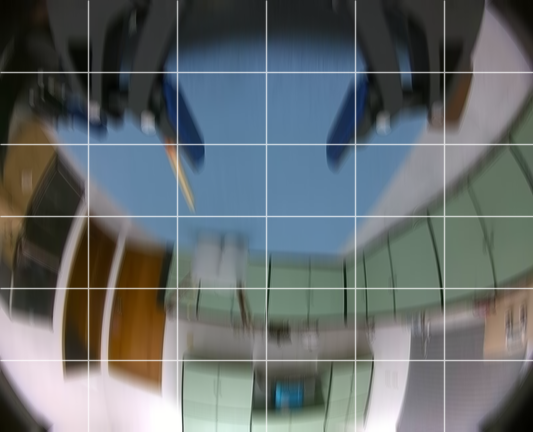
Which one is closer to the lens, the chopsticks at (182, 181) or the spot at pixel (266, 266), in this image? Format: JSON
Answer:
{"answer": "chopsticks at (182, 181)"}
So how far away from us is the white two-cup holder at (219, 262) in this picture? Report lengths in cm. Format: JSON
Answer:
{"answer_cm": 52.4}
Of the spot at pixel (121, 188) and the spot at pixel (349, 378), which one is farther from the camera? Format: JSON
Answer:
{"answer": "spot at pixel (349, 378)"}
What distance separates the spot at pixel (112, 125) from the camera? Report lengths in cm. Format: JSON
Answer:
{"answer_cm": 21.0}
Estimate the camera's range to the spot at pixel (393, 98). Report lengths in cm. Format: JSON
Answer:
{"answer_cm": 5.4}
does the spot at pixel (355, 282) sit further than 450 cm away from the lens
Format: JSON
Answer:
{"answer": false}
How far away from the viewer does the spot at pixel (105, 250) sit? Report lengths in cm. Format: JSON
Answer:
{"answer_cm": 235.7}
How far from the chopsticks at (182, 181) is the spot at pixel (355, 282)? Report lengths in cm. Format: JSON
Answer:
{"answer_cm": 223.2}
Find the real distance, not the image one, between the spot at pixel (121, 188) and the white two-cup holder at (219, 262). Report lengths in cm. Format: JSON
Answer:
{"answer_cm": 31.1}
